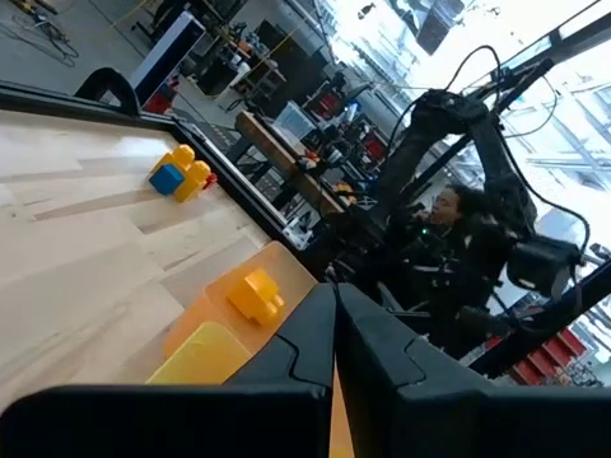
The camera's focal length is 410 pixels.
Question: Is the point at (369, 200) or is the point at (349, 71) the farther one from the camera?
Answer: The point at (349, 71)

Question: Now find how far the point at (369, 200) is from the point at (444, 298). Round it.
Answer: 23cm

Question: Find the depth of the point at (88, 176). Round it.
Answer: 44cm

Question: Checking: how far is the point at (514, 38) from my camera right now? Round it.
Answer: 371cm

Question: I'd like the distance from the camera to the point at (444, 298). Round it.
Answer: 59cm

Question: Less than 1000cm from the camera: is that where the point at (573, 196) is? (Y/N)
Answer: Y

